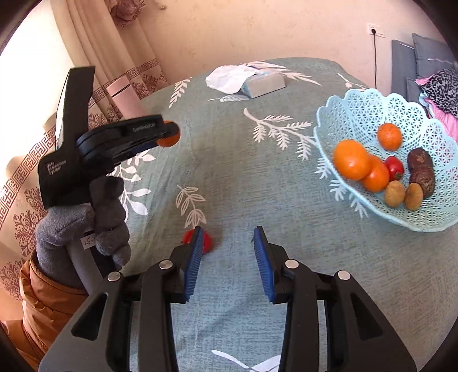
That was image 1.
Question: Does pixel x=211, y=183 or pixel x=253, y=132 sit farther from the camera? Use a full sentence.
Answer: From the camera's viewpoint, the farther of pixel x=211, y=183 and pixel x=253, y=132 is pixel x=253, y=132.

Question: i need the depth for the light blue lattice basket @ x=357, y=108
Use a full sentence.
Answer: Seen from the camera, the light blue lattice basket @ x=357, y=108 lies at a depth of 180 mm.

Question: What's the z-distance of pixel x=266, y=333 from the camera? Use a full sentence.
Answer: From the look of it, pixel x=266, y=333 is 99 mm from the camera.

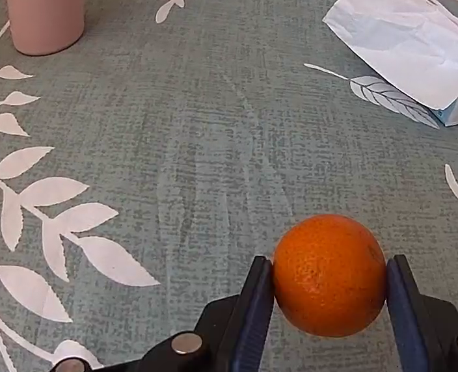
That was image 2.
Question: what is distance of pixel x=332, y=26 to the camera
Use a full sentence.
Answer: From the lens, pixel x=332, y=26 is about 280 mm away.

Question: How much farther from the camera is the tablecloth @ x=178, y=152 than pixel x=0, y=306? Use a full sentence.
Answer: Seen from the camera, the tablecloth @ x=178, y=152 lies further off than pixel x=0, y=306 by about 67 mm.

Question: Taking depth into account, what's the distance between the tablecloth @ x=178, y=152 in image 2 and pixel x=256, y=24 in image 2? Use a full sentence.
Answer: The distance separating the tablecloth @ x=178, y=152 in image 2 and pixel x=256, y=24 in image 2 is roughly 164 mm.

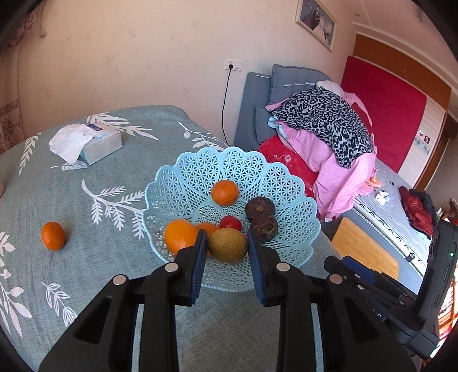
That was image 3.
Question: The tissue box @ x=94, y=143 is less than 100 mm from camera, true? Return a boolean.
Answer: False

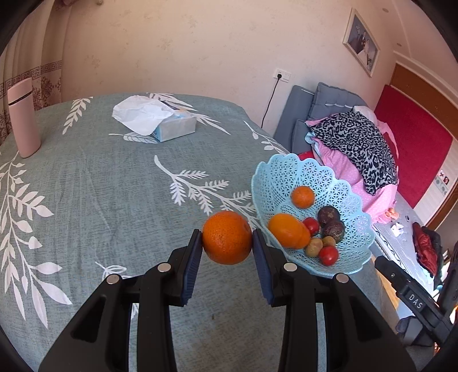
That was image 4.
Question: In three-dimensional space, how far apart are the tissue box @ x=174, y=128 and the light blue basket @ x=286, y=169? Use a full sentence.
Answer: The direct distance between the tissue box @ x=174, y=128 and the light blue basket @ x=286, y=169 works out to 220 mm.

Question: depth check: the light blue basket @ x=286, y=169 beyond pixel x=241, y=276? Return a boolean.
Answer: True

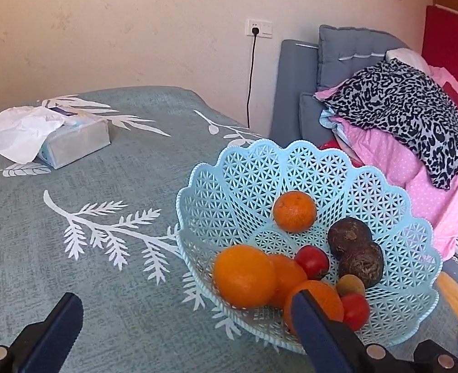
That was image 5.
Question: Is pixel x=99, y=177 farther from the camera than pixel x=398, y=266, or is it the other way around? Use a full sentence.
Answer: From the camera's viewpoint, the farther of pixel x=99, y=177 and pixel x=398, y=266 is pixel x=99, y=177.

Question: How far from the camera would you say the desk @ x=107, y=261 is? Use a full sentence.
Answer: The desk @ x=107, y=261 lies at roughly 200 mm from the camera.

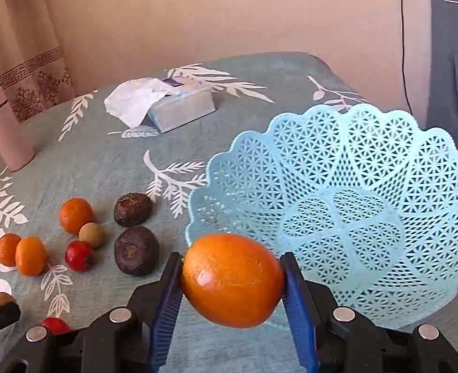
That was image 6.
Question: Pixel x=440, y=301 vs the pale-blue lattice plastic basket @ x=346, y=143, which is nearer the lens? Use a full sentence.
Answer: Between pixel x=440, y=301 and the pale-blue lattice plastic basket @ x=346, y=143, the one that comes first in depth is pixel x=440, y=301.

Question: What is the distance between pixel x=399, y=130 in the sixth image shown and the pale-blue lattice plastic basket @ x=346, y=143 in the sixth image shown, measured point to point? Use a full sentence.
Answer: A straight line from pixel x=399, y=130 in the sixth image shown to the pale-blue lattice plastic basket @ x=346, y=143 in the sixth image shown would be 54 mm long.

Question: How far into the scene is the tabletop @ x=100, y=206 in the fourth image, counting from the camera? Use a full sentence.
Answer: Measured from the camera, the tabletop @ x=100, y=206 in the fourth image is 183 mm away.

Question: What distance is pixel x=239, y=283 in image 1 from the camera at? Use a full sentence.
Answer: Seen from the camera, pixel x=239, y=283 in image 1 lies at a depth of 136 mm.

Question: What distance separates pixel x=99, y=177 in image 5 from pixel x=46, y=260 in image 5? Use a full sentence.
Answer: The distance of pixel x=99, y=177 in image 5 from pixel x=46, y=260 in image 5 is about 124 mm.

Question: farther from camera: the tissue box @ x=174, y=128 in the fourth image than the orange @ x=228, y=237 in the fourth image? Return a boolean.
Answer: True

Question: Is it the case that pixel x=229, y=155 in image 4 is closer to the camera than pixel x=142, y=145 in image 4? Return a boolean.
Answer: False

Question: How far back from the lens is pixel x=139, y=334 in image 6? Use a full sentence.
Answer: The depth of pixel x=139, y=334 in image 6 is 71 mm.

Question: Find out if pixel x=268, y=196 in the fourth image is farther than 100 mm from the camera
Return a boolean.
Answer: True

